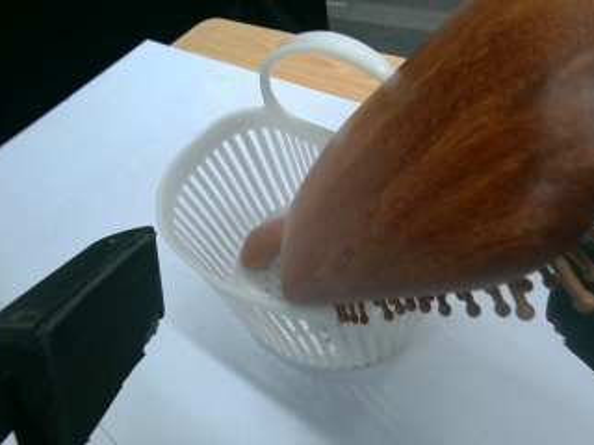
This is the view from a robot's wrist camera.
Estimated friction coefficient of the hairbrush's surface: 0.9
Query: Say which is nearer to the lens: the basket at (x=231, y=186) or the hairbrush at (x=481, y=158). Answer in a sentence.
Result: From the camera's viewpoint, the closer of the basket at (x=231, y=186) and the hairbrush at (x=481, y=158) is the hairbrush.
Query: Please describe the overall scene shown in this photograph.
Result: A brown hairbrush with a wood-grain appearance is in the foreground, in front of a white slatted basket with looped handles. The basket stands on a white surface, with a light wooden surface visible behind it. Dark gripper fingers appear at the left and right edges of the view.
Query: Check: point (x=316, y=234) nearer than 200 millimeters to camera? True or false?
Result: True.
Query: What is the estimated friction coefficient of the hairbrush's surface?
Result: The estimated friction coefficient of the hairbrush's surface is 0.9.
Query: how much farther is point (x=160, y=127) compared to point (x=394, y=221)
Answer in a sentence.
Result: Point (x=160, y=127) sits deeper in the scene than point (x=394, y=221), by 316 millimeters.
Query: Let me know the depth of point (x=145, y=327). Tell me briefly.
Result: Looking through the camera, point (x=145, y=327) is about 86 millimeters away.
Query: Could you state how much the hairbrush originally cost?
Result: The price of the hairbrush cannot be determined from the photograph.
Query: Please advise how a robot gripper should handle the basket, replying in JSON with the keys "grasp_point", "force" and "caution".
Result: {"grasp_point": "the rim or the looped handle", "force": "gentle", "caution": "Avoid squeezing the thin slats, and keep it upright so that nothing falls out."}
